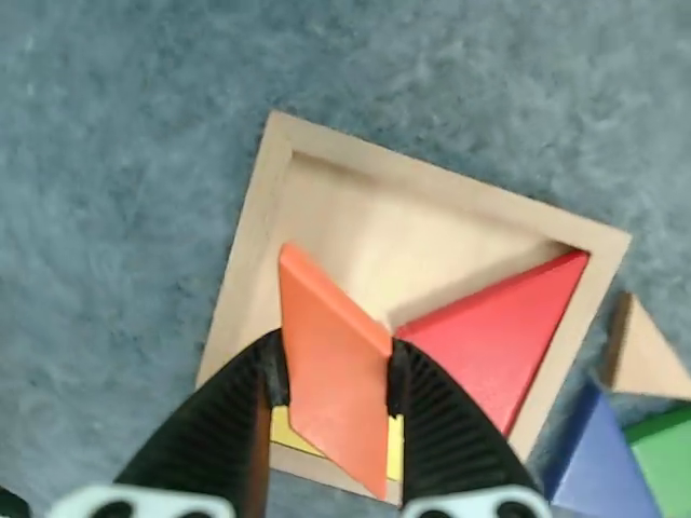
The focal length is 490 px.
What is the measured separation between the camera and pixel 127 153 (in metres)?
0.16

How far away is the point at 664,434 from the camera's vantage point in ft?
0.56

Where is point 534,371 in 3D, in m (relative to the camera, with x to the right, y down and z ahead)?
(0.060, 0.038, 0.166)

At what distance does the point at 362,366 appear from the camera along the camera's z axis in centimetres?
11.9

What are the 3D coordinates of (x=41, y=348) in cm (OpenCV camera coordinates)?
(-11.6, 3.3, 18.0)

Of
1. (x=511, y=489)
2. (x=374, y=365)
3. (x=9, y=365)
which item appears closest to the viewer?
(x=511, y=489)

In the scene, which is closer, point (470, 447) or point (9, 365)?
point (470, 447)

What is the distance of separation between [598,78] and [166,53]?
13.8cm

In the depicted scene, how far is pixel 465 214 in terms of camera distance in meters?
0.16

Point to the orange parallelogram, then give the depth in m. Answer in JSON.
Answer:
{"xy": [336, 366], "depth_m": 0.120}

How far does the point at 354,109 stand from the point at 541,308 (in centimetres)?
8.9

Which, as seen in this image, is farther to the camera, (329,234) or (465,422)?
(329,234)

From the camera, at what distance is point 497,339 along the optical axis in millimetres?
163

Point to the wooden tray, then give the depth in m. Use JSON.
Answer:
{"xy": [243, 270], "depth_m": 0.161}

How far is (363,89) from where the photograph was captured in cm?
15.7

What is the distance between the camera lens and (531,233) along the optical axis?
162mm

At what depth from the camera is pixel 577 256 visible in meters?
0.16

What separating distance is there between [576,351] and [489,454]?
0.306 ft

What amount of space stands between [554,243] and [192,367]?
0.14 meters
